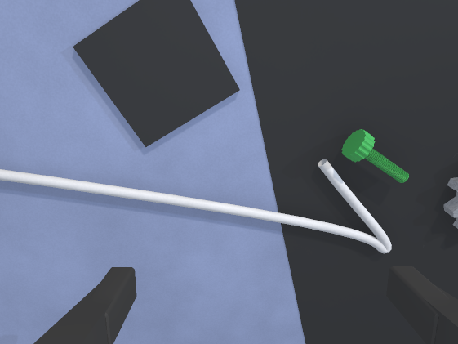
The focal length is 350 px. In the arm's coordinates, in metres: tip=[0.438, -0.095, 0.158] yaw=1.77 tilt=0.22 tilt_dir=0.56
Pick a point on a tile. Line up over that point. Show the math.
Tile: at (157, 64)
Where the gripper would land: (238, 193)
Gap right in the picture ≈ -0.035 m
Gap up in the picture ≈ 0.063 m
Picture right, in the arm's axes = (cos(yaw), sin(yaw)) = (cos(1.77), sin(1.77)) = (-0.198, 0.980)
Picture up, in the arm's axes = (-sin(yaw), cos(yaw)) = (-0.980, -0.198)
Move = gap right × picture right + gap up × picture up = -0.035 × (-0.198, 0.980) + 0.063 × (-0.980, -0.198) = (-0.055, -0.047) m
Goal = tip + move = (0.438, -0.095) + (-0.055, -0.047) = (0.383, -0.142) m
Length of the move = √((-0.055)² + (-0.047)²) = 0.072 m
Already lined up (within 0.02 m)? 0.072 ≥ 0.02, so no
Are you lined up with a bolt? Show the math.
Bolt: at (363, 148)
Where the gripper would land: (238, 193)
Gap right in the picture ≈ 0.054 m
Gap up in the picture ≈ 0.027 m
Picture right, in the arm's axes = (cos(yaw), sin(yaw)) = (cos(1.77), sin(1.77)) = (-0.198, 0.980)
Picture up, in the arm's axes = (-sin(yaw), cos(yaw)) = (-0.980, -0.198)
Move = gap right × picture right + gap up × picture up = 0.054 × (-0.198, 0.980) + 0.027 × (-0.980, -0.198) = (-0.037, 0.048) m
Goal = tip + move = (0.438, -0.095) + (-0.037, 0.048) = (0.401, -0.047) m
Length of the move = √((-0.037)² + 0.048²) = 0.061 m
Lined up (within 0.02 m)? 0.061 ≥ 0.02, so no
